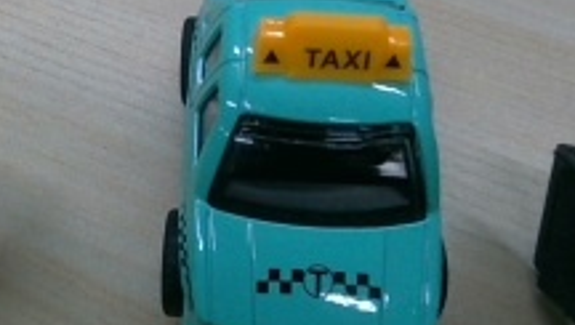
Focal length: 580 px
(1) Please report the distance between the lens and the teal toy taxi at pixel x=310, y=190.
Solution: 7.8 centimeters
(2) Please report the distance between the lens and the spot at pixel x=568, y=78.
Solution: 12.5 centimeters
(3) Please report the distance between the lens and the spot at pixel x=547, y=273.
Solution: 10.2 centimeters
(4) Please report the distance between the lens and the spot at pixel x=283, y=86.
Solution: 7.5 centimeters
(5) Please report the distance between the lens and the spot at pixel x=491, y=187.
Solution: 11.2 centimeters
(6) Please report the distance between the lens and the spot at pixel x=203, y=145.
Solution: 7.8 centimeters
